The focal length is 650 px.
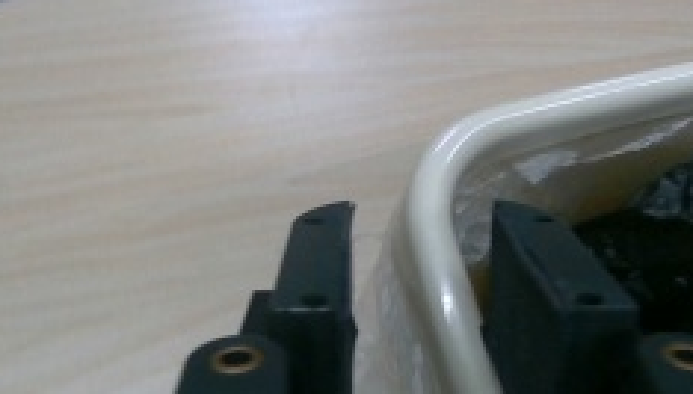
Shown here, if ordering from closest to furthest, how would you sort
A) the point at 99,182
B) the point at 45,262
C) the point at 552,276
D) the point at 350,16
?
the point at 552,276 < the point at 45,262 < the point at 99,182 < the point at 350,16

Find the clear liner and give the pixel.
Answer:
(395,359)

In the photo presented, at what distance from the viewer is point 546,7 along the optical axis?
380 mm

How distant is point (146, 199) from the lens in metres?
0.30

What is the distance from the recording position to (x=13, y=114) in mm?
333

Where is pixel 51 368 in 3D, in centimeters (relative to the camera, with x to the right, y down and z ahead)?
(-11.8, 6.9, 26.0)

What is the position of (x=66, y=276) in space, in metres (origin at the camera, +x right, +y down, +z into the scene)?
(-0.121, 0.035, 0.282)

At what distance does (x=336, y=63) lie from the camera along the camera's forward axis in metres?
0.35

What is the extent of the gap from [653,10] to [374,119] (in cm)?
19.1

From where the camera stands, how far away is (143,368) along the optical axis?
0.853ft

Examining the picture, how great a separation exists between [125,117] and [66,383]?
138mm

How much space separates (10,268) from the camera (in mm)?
285

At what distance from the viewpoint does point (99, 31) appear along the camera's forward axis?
14.45 inches

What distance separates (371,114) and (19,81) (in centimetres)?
18.7

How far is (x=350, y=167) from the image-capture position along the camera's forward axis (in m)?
0.32

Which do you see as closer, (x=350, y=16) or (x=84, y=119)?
(x=84, y=119)

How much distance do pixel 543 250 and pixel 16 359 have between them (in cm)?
24.6

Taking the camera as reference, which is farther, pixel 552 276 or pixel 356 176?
pixel 356 176
